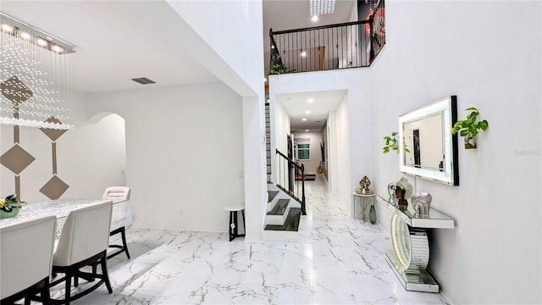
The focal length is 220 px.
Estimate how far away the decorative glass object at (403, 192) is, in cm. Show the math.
Endpoints: (404, 175), (405, 209)
Actual size ≈ 40.1 cm
Size in pixels = sqrt((405 - 404)^2 + (209 - 175)^2) = 34 px
Depth = focal length * actual size / size in pixels = 220 * 40.1 / 34 = 259.5 cm
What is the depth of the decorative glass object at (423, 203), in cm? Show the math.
Endpoints: (422, 191), (422, 218)
Actual size ≈ 26.5 cm
Size in pixels = 218 - 191 = 27 px
Depth = focal length * actual size / size in pixels = 220 * 26.5 / 27 = 215.9 cm
